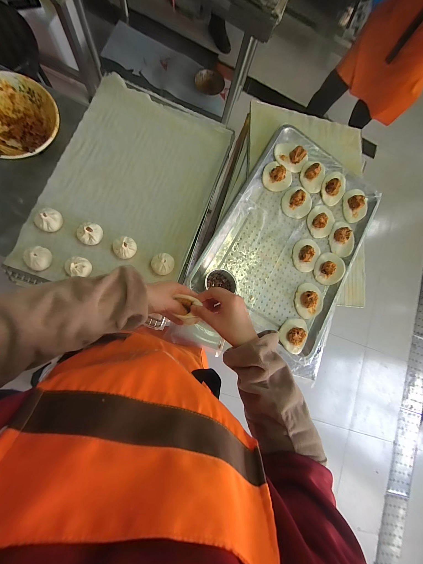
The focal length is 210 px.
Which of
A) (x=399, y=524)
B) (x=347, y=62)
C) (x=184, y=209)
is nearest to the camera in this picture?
(x=184, y=209)

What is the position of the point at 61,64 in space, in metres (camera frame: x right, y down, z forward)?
(-0.812, -1.182, 1.149)

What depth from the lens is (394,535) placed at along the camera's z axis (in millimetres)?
1343

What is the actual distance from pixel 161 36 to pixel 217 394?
197.6cm

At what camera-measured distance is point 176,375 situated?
0.254m

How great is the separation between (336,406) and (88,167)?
187.3 cm

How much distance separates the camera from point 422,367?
162.7 cm

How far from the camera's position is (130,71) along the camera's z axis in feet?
3.995

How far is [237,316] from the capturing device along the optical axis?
34.7 cm

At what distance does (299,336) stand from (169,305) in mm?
366

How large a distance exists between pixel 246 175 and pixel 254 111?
0.200 meters

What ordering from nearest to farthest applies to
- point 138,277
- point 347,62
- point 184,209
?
1. point 138,277
2. point 184,209
3. point 347,62

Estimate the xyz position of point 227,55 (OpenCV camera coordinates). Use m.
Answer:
(0.105, -1.495, 1.394)

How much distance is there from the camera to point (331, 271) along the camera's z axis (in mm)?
577

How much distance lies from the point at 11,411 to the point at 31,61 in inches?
43.91

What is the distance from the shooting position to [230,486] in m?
0.175

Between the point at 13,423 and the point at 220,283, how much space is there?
0.432 meters

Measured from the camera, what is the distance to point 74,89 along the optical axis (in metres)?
1.243

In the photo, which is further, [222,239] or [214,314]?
[222,239]

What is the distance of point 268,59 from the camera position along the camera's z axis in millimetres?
1461

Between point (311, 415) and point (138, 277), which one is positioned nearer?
point (138, 277)

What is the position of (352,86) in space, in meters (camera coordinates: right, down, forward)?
(0.706, -0.978, 1.060)

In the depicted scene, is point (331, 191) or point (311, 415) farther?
point (311, 415)
